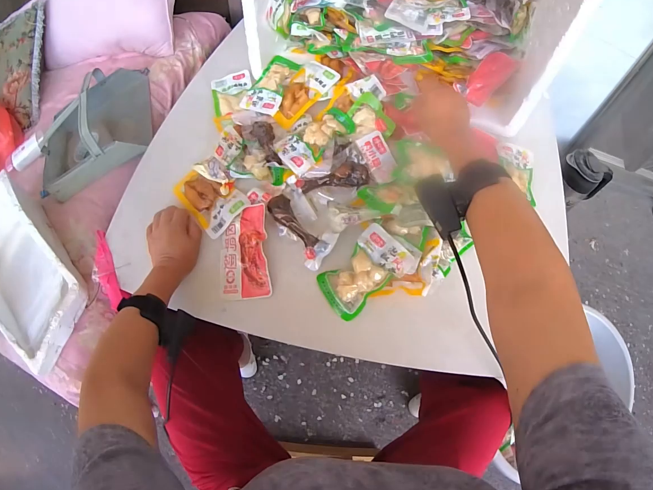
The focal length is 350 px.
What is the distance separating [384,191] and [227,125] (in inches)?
11.22

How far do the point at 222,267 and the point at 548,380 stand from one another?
434 mm

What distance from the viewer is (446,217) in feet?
1.145

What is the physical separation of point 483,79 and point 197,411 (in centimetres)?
72.2

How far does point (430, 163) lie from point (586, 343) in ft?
1.188

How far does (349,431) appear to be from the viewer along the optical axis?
0.810m

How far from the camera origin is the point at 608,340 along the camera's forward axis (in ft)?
2.126

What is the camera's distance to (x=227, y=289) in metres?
0.483

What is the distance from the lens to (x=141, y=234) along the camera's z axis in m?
0.495

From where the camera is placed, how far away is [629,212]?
3.402ft

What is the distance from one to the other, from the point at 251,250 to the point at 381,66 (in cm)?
38.8

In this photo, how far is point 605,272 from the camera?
0.939 metres

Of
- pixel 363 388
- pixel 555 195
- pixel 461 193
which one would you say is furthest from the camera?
pixel 363 388

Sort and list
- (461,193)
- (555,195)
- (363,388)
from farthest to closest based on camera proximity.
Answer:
1. (363,388)
2. (555,195)
3. (461,193)

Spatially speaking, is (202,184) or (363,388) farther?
(363,388)

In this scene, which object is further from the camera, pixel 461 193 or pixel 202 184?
pixel 202 184

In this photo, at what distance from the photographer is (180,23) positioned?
0.760 metres

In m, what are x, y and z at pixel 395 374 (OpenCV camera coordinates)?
(0.174, 0.349, 0.870)

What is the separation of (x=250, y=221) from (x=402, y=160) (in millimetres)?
247

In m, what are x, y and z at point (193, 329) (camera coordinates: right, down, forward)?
(-0.206, 0.125, 0.487)

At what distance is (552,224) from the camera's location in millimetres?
514

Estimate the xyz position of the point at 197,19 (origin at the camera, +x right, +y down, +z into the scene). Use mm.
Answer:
(-399, -605, 767)
